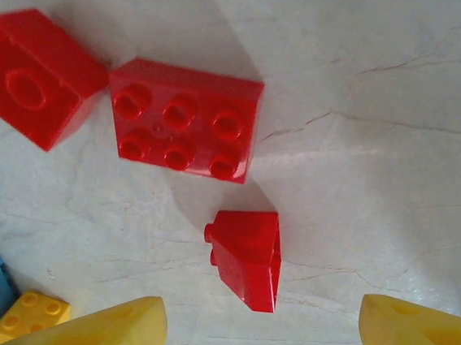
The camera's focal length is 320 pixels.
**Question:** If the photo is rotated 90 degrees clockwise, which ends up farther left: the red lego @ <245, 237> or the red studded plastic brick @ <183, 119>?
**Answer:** The red lego.

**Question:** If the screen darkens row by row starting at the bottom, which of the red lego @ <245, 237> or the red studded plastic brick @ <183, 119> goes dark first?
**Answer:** The red lego.

